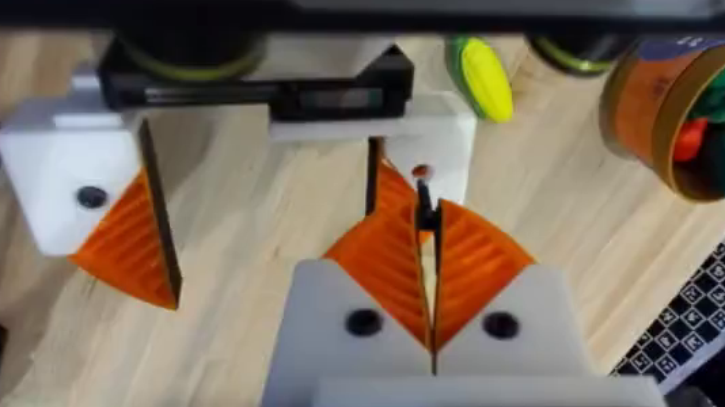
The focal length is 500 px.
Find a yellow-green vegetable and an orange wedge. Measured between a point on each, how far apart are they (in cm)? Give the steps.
Yellow-green vegetable: pixel (485, 76), depth ~ 37.9 cm
Orange wedge: pixel (113, 215), depth ~ 19.2 cm
Difference across the image ~ 19.5 cm
Depth difference = 37.9 - 19.2 = 18.7 cm
Distance = sqrt(difference across the image**2 + depth difference**2) = sqrt(19.5**2 + 18.7**2) = 27.0 cm
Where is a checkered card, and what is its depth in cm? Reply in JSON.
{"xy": [686, 320], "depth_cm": 153.3}
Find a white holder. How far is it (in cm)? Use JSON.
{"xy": [441, 132], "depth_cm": 20.5}
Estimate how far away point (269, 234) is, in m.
0.419
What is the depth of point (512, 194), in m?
0.483
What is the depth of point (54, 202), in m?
0.177
